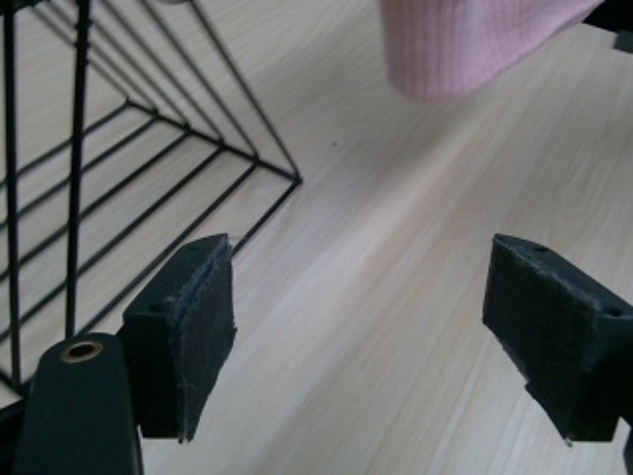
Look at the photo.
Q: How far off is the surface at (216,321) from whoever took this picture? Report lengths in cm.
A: I'd say 8.7 cm.
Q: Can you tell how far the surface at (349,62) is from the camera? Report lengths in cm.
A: That's 40.3 cm.
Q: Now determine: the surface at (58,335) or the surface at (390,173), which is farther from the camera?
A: The surface at (390,173) is deeper.
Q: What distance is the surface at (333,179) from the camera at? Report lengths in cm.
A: Roughly 30.2 cm from the viewpoint.
